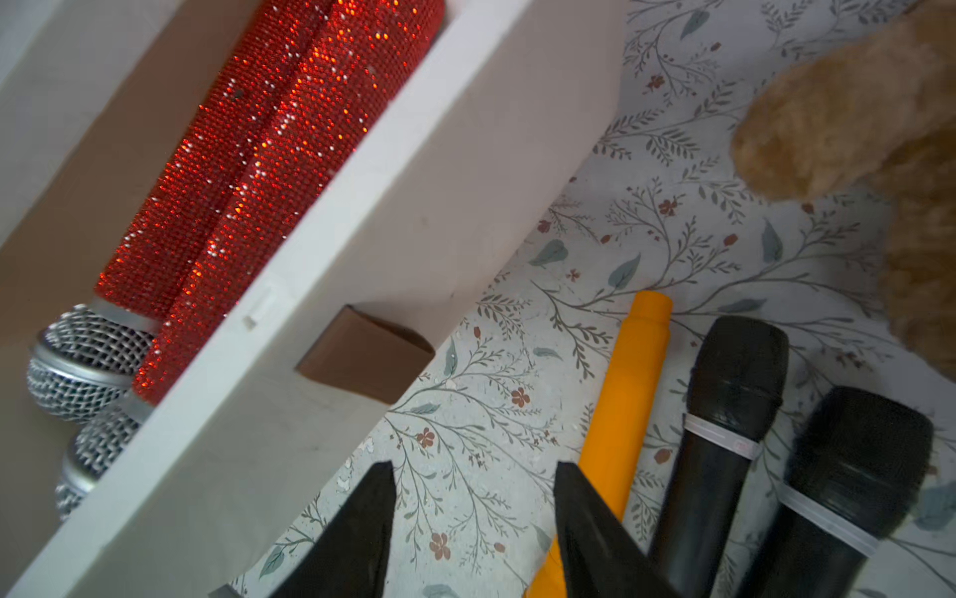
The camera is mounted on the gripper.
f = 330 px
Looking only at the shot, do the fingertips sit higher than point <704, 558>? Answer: Yes.
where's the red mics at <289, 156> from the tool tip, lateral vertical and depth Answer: Left 72 millimeters / up 74 millimeters / forward 72 millimeters.
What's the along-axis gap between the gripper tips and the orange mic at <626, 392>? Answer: 108 millimeters.
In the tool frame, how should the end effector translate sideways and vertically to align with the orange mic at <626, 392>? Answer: Right 99 millimeters / down 65 millimeters.
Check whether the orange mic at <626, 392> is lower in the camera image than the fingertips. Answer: No.
